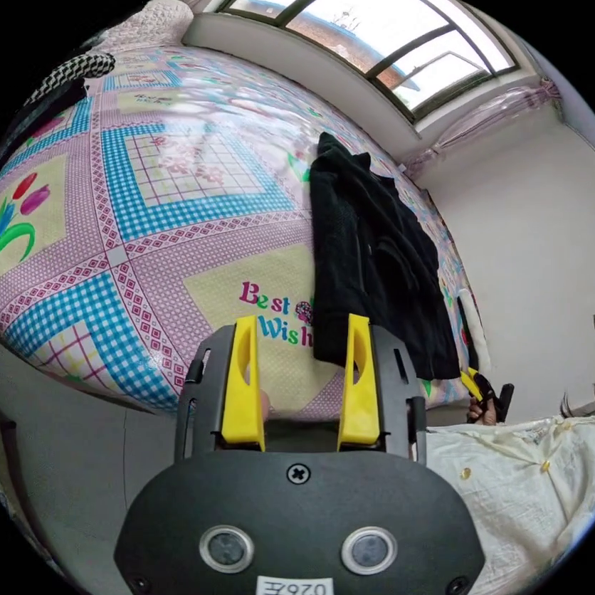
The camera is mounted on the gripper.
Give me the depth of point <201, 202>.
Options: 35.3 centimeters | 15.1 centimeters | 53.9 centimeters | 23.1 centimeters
23.1 centimeters
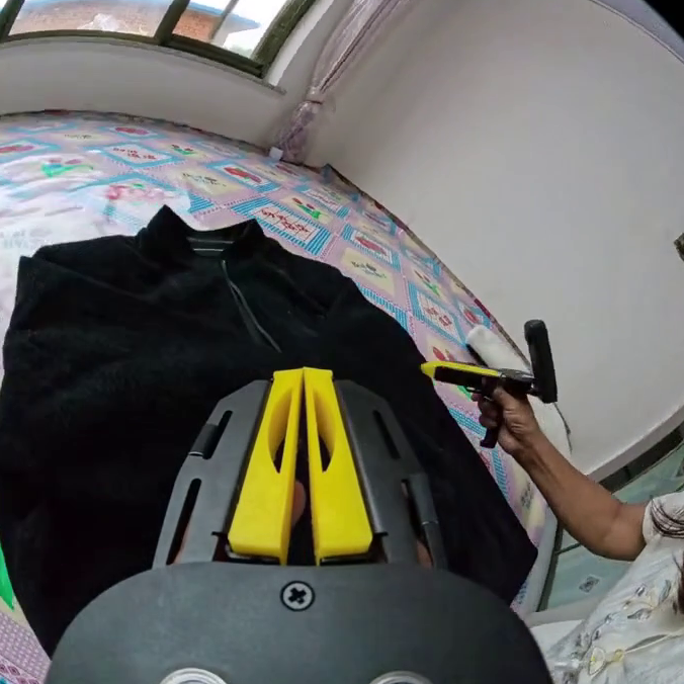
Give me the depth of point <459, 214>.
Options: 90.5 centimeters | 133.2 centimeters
133.2 centimeters
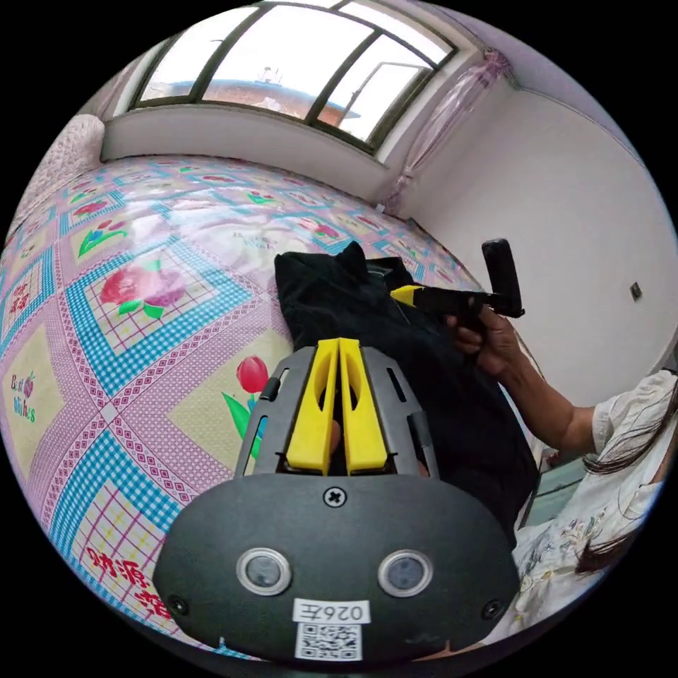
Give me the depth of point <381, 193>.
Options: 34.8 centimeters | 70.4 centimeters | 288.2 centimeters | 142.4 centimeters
142.4 centimeters
